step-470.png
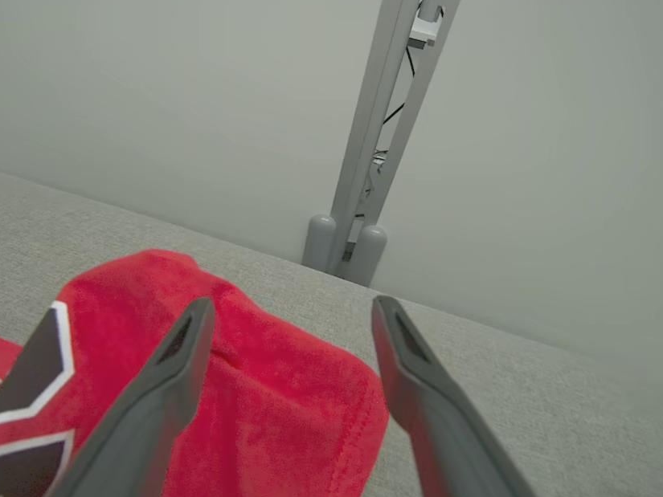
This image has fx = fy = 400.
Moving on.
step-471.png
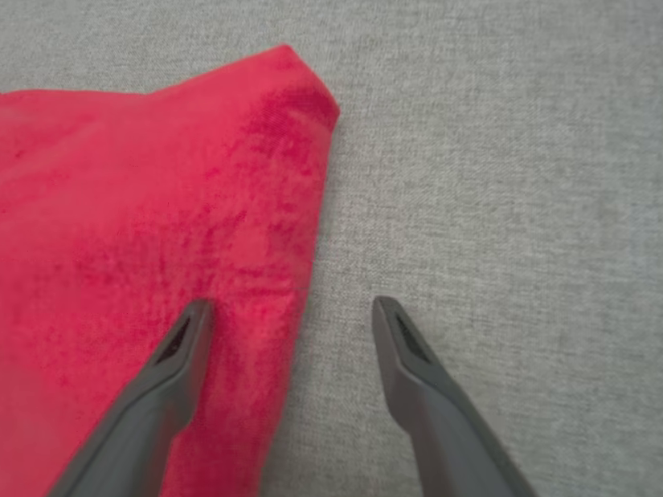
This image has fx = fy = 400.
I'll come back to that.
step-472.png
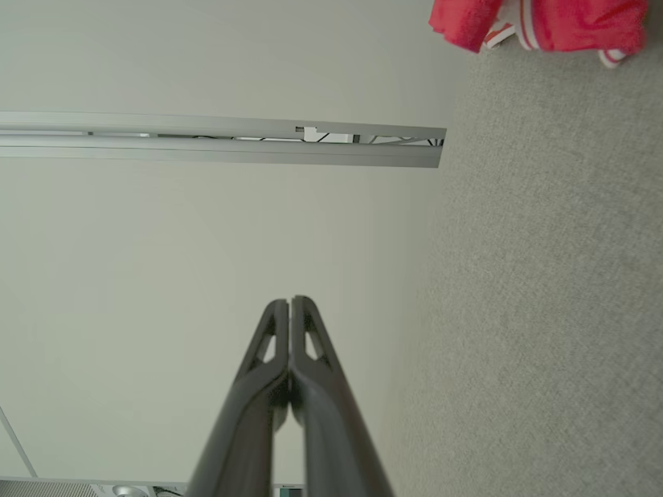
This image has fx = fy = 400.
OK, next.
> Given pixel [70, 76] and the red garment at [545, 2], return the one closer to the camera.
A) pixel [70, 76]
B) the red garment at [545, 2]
B
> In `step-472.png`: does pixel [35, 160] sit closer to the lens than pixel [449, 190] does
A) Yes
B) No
B
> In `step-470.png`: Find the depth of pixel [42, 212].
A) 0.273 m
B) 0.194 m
A
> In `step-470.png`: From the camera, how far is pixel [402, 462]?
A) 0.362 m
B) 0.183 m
B
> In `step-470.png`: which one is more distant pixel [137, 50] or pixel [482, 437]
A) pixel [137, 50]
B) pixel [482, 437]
A
